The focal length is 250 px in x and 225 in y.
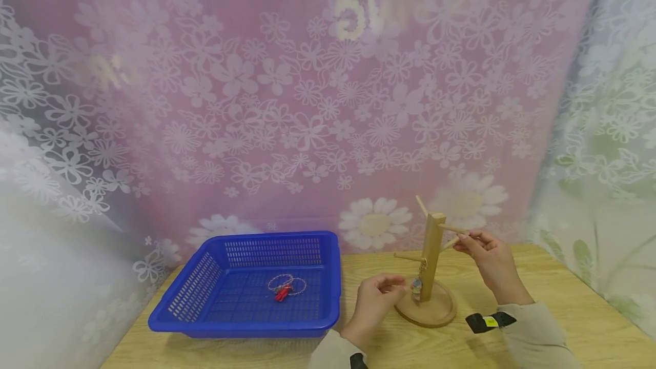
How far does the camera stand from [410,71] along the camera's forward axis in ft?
1.433

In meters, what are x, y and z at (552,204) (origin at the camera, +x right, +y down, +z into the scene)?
(0.547, 0.051, 0.583)

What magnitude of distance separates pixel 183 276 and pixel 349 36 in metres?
0.612

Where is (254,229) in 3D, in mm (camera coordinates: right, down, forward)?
(-176, 129, 643)

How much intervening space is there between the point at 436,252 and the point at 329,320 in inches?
8.95

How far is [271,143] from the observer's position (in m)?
0.504

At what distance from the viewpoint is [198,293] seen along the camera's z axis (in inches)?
21.87

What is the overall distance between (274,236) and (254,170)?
204mm

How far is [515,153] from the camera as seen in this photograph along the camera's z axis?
20.55 inches

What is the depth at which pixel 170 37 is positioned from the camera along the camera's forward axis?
0.381 m

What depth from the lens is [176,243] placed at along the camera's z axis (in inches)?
26.49

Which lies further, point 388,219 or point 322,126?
point 388,219

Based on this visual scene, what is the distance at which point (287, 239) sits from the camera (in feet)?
2.071

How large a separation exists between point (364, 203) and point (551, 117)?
16.44 inches

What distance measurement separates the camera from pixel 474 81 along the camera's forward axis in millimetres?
452

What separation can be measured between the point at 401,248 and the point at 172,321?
54.3cm

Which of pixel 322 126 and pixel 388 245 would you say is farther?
pixel 388 245

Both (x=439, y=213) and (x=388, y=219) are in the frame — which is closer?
(x=439, y=213)

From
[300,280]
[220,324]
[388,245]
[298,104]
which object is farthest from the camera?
[388,245]

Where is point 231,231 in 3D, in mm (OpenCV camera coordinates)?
(-238, 137, 647)

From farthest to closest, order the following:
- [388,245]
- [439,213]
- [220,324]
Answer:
[388,245]
[220,324]
[439,213]

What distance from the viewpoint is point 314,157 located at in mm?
516

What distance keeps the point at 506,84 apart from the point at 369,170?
305 mm
